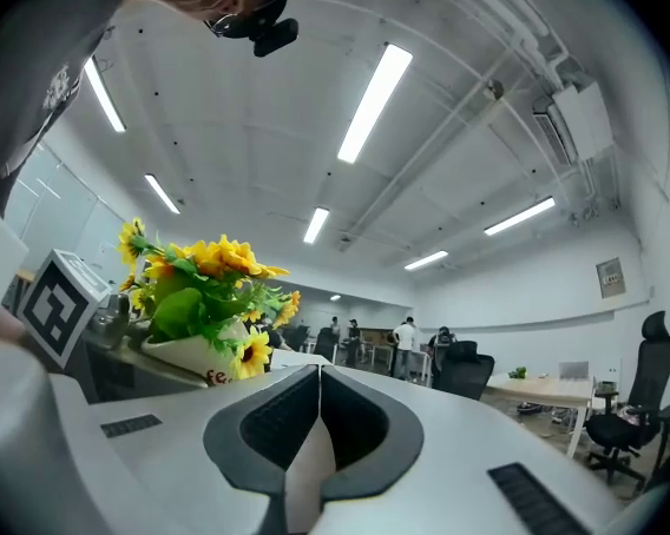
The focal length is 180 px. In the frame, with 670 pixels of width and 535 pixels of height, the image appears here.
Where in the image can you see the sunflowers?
(203,284)

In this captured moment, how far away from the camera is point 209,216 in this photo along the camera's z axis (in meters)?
4.265

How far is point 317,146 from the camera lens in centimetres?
250.2

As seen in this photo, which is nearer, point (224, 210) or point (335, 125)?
point (335, 125)

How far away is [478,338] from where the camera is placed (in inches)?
133.50

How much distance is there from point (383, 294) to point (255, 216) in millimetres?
4409

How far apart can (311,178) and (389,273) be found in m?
3.857

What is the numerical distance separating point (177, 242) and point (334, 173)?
4344mm

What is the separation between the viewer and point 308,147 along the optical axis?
2.535 m

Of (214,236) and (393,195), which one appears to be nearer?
(393,195)

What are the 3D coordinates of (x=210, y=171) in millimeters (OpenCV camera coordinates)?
(-2569, -2056, 3020)

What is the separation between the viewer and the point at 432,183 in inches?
104.06

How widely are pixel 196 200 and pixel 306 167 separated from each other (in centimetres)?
330.4

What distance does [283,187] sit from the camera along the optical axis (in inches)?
135.70

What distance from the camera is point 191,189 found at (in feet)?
11.383

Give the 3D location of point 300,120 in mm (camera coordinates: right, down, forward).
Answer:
(-463, -2085, 2110)

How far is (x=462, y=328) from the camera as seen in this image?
3852 millimetres

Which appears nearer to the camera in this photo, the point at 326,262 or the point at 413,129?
the point at 413,129
